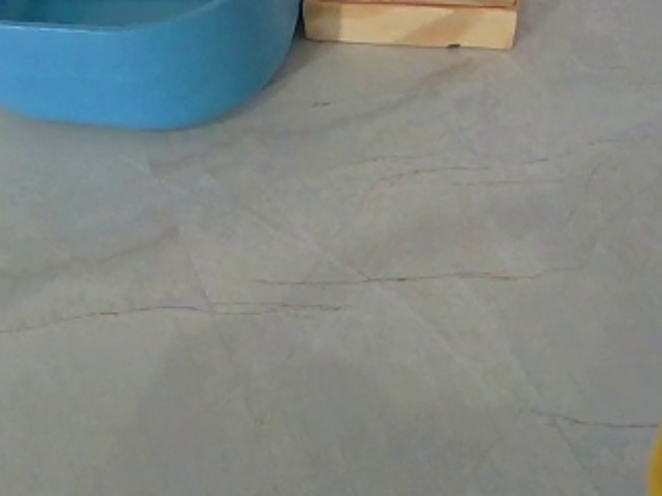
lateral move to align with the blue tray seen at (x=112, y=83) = 1.4in left.
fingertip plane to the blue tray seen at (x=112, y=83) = 4.8in.
